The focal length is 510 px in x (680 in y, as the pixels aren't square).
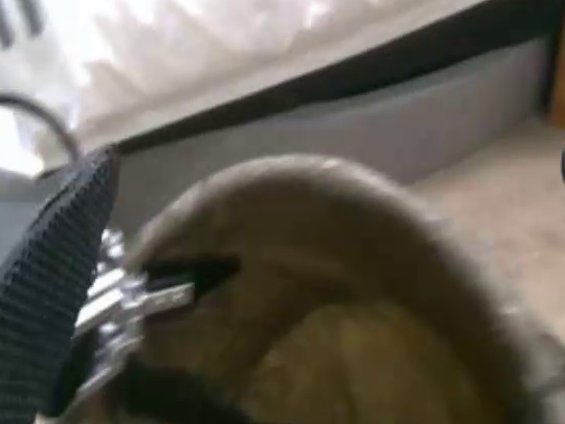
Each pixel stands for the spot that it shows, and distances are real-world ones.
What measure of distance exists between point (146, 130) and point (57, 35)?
0.20 metres

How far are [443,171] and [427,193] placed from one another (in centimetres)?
10.2

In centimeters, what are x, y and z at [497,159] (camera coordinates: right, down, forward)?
(53.2, -10.0, 124.4)

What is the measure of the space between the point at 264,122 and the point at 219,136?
9.2 centimetres

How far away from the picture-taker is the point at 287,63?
0.95m

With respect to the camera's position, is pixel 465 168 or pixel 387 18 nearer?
pixel 387 18

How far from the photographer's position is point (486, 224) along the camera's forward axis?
1084 mm

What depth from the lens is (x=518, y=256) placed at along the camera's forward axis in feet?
3.32

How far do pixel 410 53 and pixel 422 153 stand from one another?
0.613 feet

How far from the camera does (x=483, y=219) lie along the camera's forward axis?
3.593ft

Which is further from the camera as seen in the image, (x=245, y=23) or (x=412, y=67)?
(x=412, y=67)

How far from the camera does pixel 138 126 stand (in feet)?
2.94

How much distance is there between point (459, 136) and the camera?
1208mm

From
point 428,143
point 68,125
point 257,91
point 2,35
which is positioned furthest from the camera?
point 428,143

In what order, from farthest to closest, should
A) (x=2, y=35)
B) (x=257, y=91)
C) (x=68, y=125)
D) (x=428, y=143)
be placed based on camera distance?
(x=428, y=143)
(x=257, y=91)
(x=68, y=125)
(x=2, y=35)

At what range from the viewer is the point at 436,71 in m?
1.13

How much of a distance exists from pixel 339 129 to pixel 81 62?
0.51 metres

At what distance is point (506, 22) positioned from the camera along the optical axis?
45.60 inches

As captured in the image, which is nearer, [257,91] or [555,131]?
[257,91]

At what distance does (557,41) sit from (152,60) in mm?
1036

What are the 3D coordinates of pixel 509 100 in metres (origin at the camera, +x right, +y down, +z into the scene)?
(0.573, -0.213, 1.255)

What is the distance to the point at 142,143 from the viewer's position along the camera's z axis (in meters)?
0.96

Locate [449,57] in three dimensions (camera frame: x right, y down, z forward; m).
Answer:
(0.378, -0.264, 1.125)
